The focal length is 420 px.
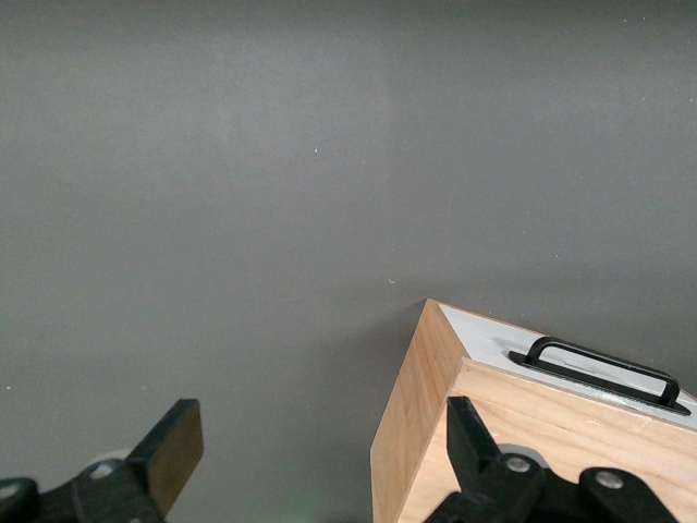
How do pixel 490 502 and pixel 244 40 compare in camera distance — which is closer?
pixel 490 502

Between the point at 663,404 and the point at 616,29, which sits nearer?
the point at 663,404

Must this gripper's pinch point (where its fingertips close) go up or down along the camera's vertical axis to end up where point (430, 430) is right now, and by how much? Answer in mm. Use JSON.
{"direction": "down", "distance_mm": 100}

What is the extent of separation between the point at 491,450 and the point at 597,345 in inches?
23.23

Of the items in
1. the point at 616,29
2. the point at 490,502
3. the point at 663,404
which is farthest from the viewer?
the point at 616,29

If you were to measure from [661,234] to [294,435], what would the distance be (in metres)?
0.601

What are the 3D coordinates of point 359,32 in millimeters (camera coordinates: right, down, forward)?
(10, -294, 527)

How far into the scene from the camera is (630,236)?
57.5cm

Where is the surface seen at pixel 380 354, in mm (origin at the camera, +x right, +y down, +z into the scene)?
(42, 129, 618)

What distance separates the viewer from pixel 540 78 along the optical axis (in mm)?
535

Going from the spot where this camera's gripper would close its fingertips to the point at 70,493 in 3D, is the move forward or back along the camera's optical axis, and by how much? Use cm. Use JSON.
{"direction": "back", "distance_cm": 6.4}

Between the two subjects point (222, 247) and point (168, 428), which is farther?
point (222, 247)

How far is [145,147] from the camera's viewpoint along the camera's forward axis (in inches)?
22.07

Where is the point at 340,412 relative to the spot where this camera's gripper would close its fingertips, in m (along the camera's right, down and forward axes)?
(-0.007, 0.159, 0.475)

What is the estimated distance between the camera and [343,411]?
63.9cm

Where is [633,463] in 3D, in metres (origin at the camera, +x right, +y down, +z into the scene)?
(0.276, 0.194, 0.411)

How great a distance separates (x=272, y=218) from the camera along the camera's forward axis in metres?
0.578

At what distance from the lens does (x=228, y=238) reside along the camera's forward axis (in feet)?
1.919

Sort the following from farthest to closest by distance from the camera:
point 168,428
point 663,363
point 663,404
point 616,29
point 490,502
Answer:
point 663,363, point 616,29, point 663,404, point 168,428, point 490,502

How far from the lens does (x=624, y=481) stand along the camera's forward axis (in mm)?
94

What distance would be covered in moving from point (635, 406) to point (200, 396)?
56.1 cm

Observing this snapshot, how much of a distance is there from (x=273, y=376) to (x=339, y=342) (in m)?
0.112

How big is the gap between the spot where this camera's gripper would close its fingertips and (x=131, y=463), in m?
0.071

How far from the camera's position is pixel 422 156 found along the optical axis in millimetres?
558

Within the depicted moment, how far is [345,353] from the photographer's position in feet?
2.029

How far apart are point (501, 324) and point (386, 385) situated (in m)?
0.189

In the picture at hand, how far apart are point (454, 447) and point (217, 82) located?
1.778ft
